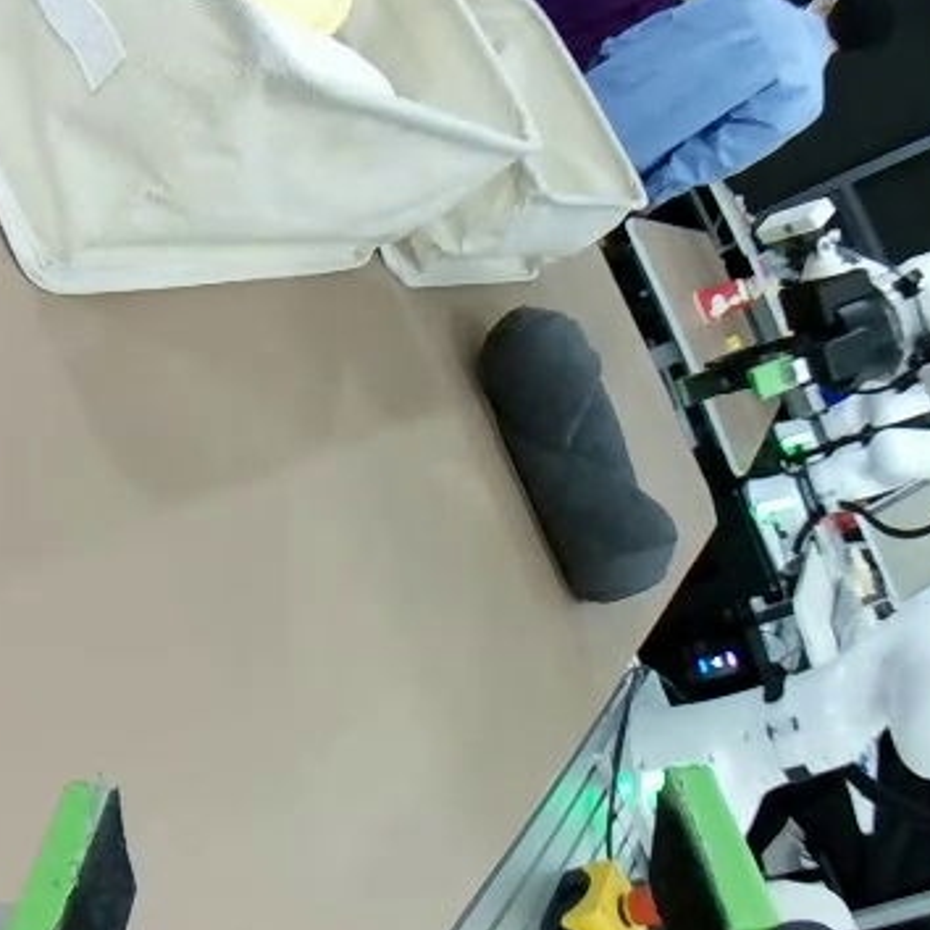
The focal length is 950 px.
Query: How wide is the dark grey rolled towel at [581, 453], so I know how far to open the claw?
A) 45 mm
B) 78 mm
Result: B) 78 mm
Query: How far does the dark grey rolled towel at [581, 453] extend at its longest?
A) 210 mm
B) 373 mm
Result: A) 210 mm
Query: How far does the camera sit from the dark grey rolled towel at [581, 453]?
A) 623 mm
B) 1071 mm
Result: A) 623 mm
